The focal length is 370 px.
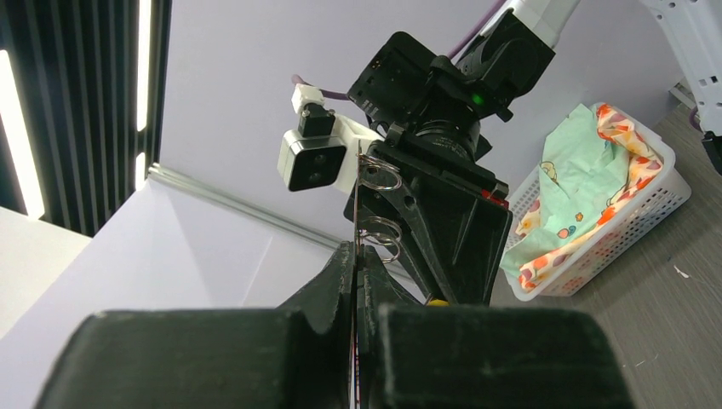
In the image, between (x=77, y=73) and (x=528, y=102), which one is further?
(x=77, y=73)

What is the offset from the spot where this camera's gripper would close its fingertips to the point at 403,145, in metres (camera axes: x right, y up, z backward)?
(0.031, 0.059, -0.095)

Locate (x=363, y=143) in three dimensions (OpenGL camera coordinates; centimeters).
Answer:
(0.2, 4.4, -25.8)

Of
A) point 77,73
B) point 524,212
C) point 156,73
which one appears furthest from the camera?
point 156,73

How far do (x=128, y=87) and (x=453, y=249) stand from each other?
10.781 feet

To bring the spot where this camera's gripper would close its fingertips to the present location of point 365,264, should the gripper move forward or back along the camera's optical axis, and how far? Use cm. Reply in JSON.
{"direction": "back", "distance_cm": 3.6}

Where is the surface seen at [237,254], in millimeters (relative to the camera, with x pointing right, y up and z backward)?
(-314, -120, -933)

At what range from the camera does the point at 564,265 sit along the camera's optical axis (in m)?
0.618

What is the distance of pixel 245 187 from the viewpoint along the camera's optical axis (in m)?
0.984

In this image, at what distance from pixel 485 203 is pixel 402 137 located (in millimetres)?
67

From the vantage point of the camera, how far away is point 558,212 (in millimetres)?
726

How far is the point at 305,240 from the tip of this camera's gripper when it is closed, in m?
0.912

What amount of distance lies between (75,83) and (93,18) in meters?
0.403

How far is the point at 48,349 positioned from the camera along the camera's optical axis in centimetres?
66.3

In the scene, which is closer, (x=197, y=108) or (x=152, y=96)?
(x=197, y=108)

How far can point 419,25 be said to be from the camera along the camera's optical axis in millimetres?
674

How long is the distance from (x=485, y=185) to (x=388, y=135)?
72 millimetres

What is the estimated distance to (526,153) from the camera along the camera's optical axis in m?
0.813

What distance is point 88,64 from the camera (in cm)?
227.7

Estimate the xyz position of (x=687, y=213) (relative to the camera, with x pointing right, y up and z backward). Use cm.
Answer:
(51.0, -1.0, -56.7)

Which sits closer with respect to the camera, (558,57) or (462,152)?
(462,152)

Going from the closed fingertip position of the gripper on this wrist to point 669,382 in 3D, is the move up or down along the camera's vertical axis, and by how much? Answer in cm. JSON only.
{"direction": "down", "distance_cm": 22.3}

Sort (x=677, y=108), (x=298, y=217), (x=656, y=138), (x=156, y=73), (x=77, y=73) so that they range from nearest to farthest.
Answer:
(x=656, y=138), (x=677, y=108), (x=298, y=217), (x=77, y=73), (x=156, y=73)

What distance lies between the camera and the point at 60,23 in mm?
1942

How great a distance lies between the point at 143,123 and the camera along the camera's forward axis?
10.515 ft

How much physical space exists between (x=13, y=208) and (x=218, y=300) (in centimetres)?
222.1

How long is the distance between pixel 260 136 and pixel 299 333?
35.02 inches
